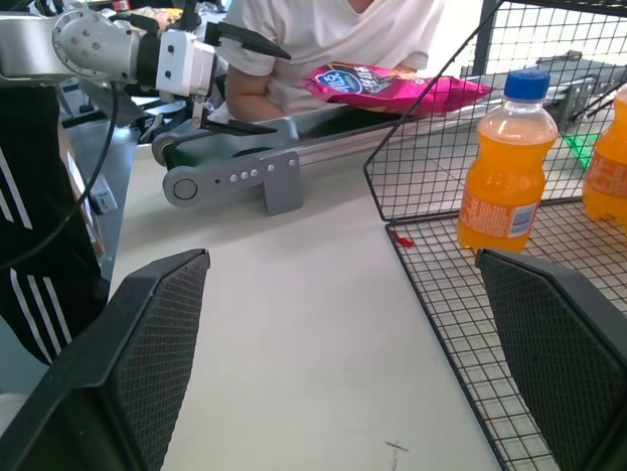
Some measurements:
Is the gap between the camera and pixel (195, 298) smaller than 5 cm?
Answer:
No
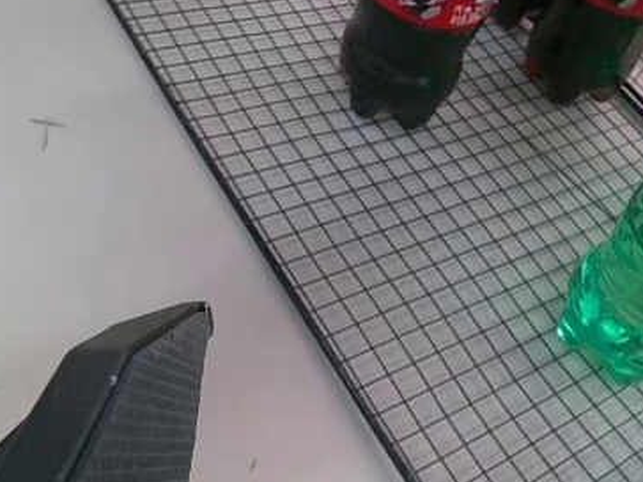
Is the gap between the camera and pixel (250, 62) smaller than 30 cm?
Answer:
No
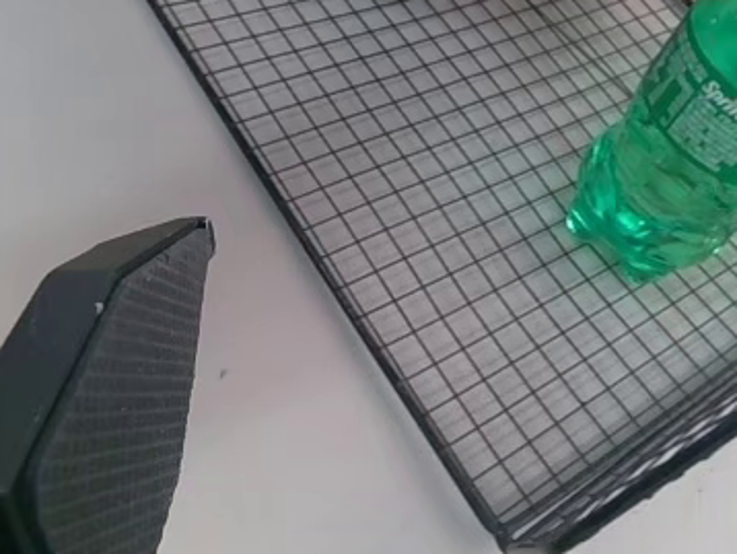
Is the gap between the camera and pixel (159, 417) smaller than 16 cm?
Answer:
Yes
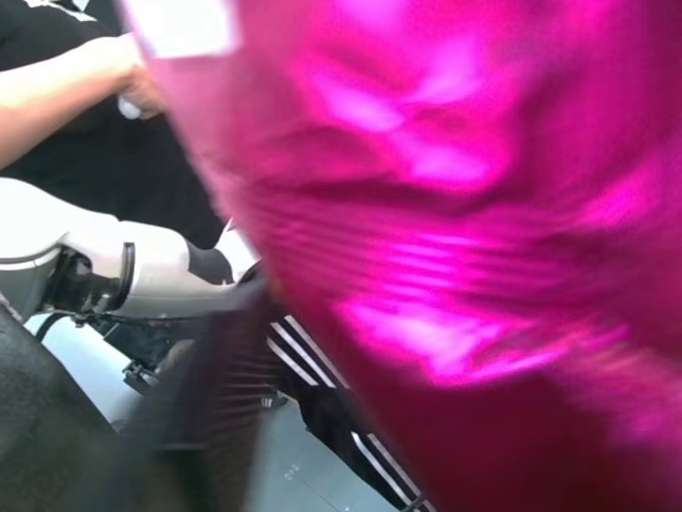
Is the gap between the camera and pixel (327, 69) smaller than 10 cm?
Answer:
Yes
